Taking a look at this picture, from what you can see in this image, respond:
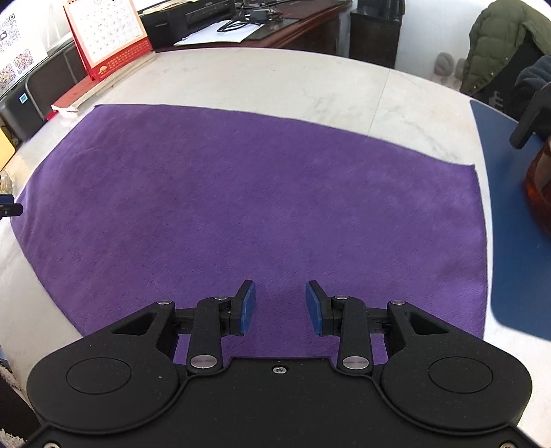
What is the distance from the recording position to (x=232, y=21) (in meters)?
0.66

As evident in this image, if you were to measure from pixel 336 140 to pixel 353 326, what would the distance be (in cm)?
23.0

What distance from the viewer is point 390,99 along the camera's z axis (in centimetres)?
31.4

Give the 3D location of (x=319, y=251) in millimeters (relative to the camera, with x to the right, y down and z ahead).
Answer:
(31, 19, 196)

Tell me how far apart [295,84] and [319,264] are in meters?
0.29

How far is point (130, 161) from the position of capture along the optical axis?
27.5 centimetres

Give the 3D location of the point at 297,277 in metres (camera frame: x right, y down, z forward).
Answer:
(0.013, 0.038, 0.186)

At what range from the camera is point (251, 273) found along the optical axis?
7.51 inches

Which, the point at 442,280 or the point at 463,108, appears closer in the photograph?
the point at 442,280

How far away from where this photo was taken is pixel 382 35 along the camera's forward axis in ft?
3.65

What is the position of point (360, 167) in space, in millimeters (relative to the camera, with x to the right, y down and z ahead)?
(79, -58, 240)

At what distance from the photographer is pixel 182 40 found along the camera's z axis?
0.62 meters

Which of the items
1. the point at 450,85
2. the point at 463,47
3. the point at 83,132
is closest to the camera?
the point at 83,132

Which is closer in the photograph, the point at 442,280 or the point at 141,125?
the point at 442,280

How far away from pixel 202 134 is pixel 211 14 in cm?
78.6

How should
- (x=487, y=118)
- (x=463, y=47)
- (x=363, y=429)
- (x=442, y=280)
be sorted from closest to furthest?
(x=363, y=429) → (x=442, y=280) → (x=487, y=118) → (x=463, y=47)

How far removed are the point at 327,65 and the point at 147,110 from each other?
31.0 cm

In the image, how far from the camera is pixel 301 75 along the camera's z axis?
361 mm

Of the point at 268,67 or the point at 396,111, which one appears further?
the point at 268,67

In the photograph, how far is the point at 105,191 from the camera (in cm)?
25.2

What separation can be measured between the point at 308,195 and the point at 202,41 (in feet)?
2.18

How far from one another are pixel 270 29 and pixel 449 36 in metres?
1.36

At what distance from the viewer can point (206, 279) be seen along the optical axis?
0.19 meters
